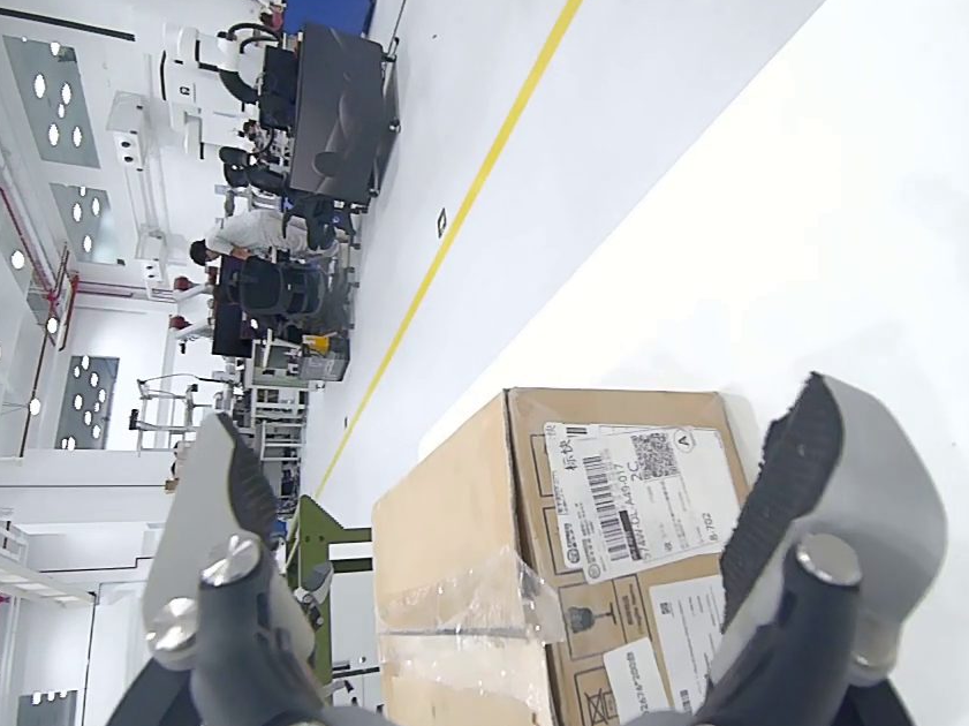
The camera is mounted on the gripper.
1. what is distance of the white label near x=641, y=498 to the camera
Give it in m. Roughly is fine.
Approx. 0.30 m
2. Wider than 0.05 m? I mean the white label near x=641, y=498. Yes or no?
Yes
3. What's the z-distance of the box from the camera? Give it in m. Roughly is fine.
Approx. 0.26 m
